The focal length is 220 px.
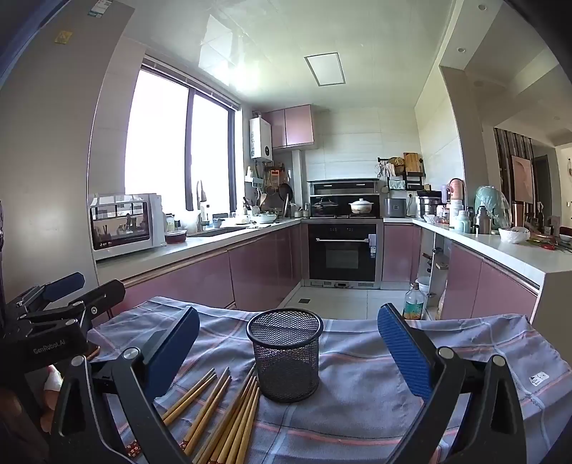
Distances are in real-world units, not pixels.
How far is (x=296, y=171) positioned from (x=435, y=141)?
5.984 ft

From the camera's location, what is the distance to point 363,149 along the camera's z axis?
2561mm

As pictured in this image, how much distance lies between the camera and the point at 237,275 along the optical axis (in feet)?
4.153

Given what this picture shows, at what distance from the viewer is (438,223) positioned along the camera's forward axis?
1.491 metres

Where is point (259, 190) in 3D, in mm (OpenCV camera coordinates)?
(-335, -679, 2535)

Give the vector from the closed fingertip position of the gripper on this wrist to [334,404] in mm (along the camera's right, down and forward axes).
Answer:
(56, 155, 83)

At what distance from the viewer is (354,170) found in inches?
104.62

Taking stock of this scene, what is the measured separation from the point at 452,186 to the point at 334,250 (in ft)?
4.679

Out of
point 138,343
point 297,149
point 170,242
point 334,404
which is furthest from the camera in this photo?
point 297,149

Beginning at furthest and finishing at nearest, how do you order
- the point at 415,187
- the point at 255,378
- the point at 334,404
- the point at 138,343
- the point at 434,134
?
1. the point at 415,187
2. the point at 434,134
3. the point at 138,343
4. the point at 255,378
5. the point at 334,404

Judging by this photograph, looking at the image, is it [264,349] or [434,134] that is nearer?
[264,349]

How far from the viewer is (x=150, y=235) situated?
829 millimetres

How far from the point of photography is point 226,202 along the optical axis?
2385 mm

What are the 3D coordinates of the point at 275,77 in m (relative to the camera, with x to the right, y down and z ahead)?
(-0.120, -1.725, 1.745)

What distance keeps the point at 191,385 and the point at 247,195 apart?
7.659 ft

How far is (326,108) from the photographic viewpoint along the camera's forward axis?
2516 millimetres

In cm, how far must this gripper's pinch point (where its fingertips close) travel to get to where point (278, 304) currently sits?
186.0

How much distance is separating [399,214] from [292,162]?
157.6 cm

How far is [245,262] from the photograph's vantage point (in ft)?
4.448

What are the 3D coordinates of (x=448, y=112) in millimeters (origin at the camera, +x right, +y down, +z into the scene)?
(1378, -1150, 1219)

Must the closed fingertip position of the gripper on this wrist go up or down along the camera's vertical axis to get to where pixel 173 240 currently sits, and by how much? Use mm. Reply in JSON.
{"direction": "up", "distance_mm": 74}

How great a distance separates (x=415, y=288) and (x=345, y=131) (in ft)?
7.177

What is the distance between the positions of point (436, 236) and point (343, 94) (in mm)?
1946

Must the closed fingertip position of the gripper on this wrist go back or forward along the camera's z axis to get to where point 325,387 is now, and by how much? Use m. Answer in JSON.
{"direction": "forward", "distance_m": 0.116}

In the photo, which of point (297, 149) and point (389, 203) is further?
point (297, 149)

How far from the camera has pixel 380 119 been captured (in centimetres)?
238.8

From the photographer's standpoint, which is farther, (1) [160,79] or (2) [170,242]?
(1) [160,79]
